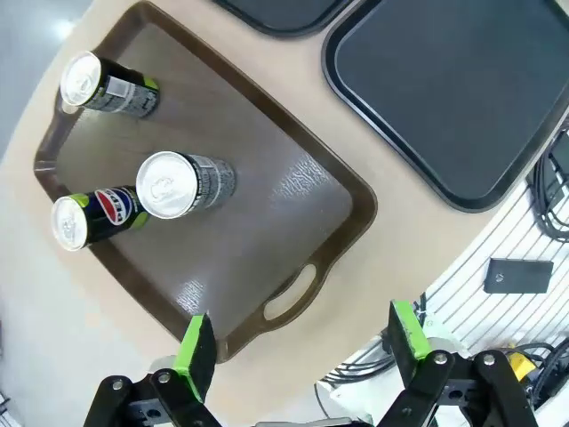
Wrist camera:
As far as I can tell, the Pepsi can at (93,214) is 26 cm from the camera.
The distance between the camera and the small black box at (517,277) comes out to 48 cm.
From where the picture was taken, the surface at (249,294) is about 37 cm away.
